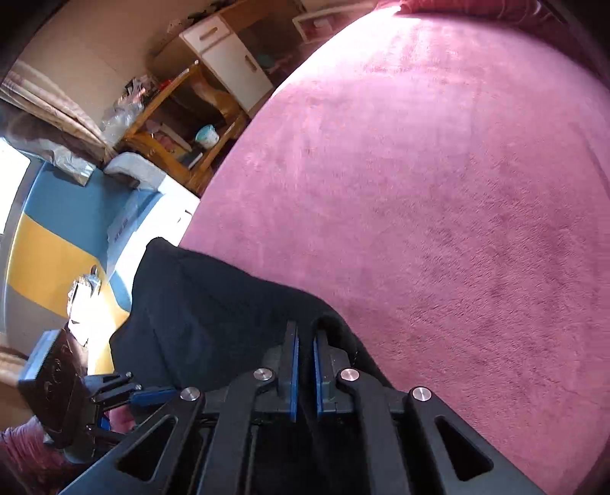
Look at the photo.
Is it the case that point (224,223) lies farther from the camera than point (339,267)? yes
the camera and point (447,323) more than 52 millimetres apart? yes
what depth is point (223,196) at 257 millimetres
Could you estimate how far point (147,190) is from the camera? 745 millimetres
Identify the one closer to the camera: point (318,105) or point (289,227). point (289,227)
